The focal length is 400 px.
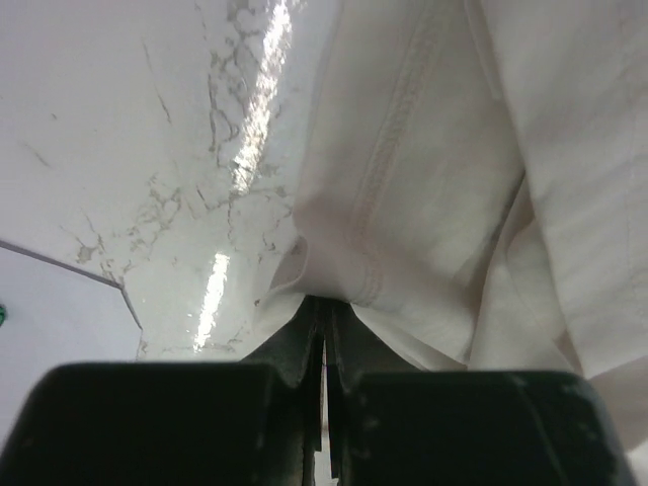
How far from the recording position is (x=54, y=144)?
0.125m

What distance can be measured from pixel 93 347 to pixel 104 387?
0.600ft

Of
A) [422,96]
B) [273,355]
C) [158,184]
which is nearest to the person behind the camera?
[273,355]

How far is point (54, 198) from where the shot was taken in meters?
0.137

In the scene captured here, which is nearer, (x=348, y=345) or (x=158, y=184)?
(x=348, y=345)

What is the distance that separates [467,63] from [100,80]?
10.1cm

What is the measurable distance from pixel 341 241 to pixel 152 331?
0.101 metres

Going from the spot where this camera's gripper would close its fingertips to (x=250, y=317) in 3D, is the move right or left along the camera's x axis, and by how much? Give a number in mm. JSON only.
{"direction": "left", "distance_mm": 31}

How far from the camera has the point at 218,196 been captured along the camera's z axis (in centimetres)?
13.1

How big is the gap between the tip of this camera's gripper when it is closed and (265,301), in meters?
0.024

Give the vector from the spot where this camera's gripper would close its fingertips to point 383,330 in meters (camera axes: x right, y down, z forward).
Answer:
(0.022, 0.015, 0.004)

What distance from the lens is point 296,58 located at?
104mm

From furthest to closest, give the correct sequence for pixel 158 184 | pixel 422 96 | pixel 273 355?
pixel 158 184 > pixel 422 96 > pixel 273 355

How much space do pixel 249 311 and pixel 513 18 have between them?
13.0 centimetres

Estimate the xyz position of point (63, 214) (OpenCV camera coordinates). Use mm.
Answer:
(-96, -11, 141)

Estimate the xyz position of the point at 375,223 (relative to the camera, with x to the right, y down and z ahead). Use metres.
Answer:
(0.015, -0.007, 0.131)

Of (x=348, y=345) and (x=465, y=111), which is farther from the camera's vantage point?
(x=465, y=111)

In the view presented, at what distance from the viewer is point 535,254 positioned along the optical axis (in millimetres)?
118

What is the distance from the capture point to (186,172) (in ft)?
0.416

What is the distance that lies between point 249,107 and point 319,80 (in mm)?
22

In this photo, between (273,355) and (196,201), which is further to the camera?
(196,201)

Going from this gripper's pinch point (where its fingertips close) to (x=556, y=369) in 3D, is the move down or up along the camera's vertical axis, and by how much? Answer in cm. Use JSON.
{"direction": "down", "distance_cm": 2.5}

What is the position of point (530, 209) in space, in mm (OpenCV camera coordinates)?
(61, -11, 119)

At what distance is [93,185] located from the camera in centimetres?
13.3

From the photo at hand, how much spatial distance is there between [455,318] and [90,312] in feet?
0.498

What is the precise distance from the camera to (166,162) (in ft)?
0.410

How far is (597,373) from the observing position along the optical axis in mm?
125
